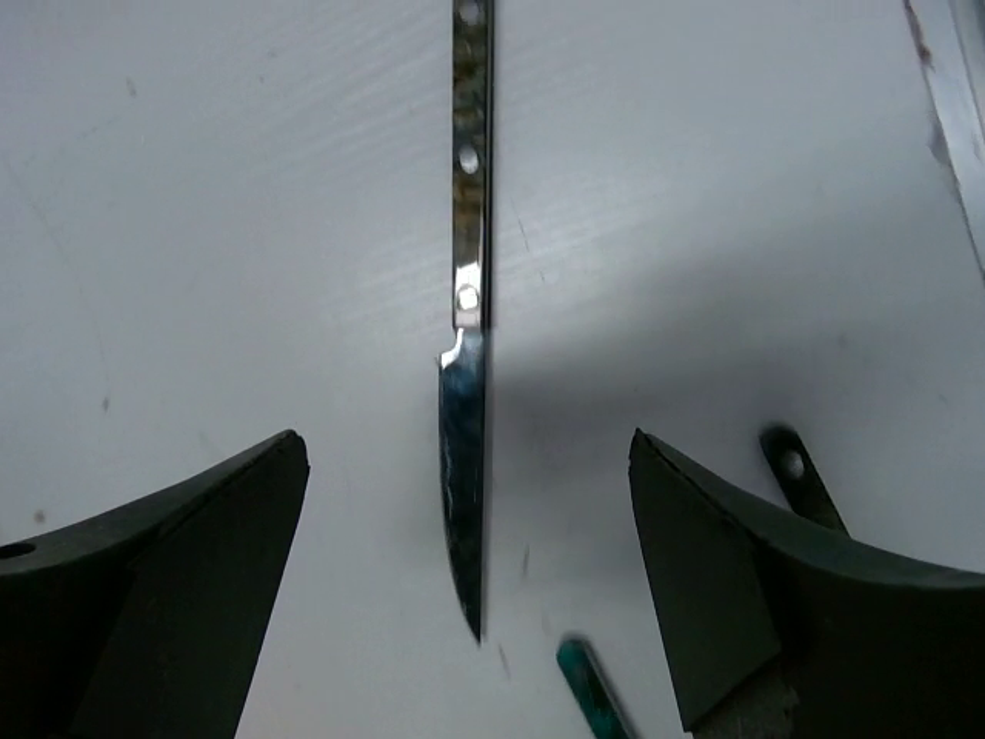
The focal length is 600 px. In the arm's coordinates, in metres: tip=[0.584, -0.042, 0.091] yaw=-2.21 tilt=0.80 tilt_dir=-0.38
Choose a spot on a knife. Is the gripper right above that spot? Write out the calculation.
Knife: at (464, 362)
Spot straight below the gripper: (529, 399)
Offset right in the picture ≈ -0.025 m
Offset up in the picture ≈ 0.013 m
Picture right, in the arm's axes = (cos(yaw), sin(yaw)) = (cos(-2.21), sin(-2.21)) = (-0.597, -0.803)
Picture up, in the arm's axes = (-sin(yaw), cos(yaw)) = (0.803, -0.597)
Move = offset right × picture right + offset up × picture up = -0.025 × (-0.597, -0.803) + 0.013 × (0.803, -0.597) = (0.025, 0.012) m
Goal = tip + move = (0.584, -0.042) + (0.025, 0.012) = (0.609, -0.030) m
Distance to move = √(0.025² + 0.012²) = 0.028 m
Lined up (within 0.02 m)? 0.028 ≥ 0.02, so no
